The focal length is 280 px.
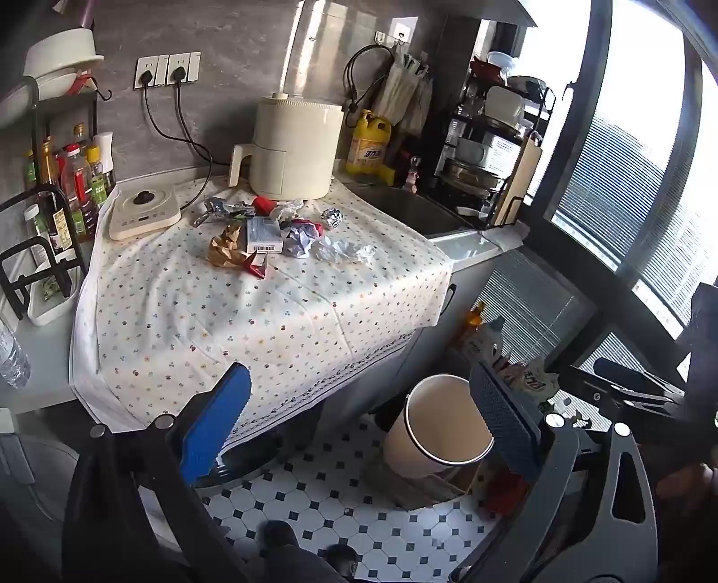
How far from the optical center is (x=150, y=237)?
42.8 centimetres

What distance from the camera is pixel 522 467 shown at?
6.6cm

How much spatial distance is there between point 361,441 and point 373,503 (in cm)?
31.1

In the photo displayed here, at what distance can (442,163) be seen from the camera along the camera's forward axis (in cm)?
96.0

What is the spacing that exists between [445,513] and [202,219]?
1.40 metres

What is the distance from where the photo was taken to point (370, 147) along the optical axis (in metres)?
0.88

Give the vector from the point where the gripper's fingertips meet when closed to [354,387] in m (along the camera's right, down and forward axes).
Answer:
(-0.011, 0.268, 0.661)

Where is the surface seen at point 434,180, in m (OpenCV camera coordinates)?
(0.285, -0.401, 0.953)

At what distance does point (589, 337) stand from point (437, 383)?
681 millimetres

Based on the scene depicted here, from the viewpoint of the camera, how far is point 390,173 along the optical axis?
0.92 metres

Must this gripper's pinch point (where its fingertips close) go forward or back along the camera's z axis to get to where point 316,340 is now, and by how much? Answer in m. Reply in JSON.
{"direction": "forward", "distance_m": 0.300}

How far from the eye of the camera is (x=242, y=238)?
49.1cm

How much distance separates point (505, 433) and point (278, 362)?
0.37 meters

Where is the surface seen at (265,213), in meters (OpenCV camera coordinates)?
(-0.189, -0.150, 0.526)

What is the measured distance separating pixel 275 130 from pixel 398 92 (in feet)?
1.72

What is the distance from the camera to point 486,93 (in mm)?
751

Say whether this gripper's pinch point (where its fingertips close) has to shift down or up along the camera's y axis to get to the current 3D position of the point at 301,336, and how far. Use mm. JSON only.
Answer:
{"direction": "down", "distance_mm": 38}

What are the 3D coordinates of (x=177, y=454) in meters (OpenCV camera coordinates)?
(-0.056, 0.052, 0.061)

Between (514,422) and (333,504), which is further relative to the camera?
(333,504)

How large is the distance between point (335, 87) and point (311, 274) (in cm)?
68.3

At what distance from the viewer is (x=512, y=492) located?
2.623 feet

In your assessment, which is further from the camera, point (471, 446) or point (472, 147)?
point (472, 147)

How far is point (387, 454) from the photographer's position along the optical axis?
65.6cm

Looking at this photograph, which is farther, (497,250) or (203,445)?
(497,250)

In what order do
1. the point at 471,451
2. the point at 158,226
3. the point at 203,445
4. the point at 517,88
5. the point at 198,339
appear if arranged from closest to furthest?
the point at 203,445 → the point at 198,339 → the point at 158,226 → the point at 471,451 → the point at 517,88

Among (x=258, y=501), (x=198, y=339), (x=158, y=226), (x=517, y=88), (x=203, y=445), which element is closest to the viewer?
(x=203, y=445)

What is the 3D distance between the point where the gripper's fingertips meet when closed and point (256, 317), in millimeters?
265
